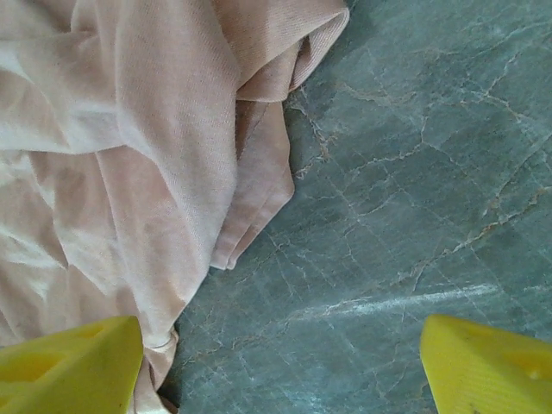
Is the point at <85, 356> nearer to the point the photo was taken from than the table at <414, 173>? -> yes
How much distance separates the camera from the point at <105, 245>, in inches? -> 8.0 inches
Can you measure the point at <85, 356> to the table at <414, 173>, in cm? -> 12.2 centimeters
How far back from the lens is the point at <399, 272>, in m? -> 0.149 meters
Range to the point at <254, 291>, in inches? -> 7.5 inches
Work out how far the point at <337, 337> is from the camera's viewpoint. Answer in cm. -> 17.5 centimeters
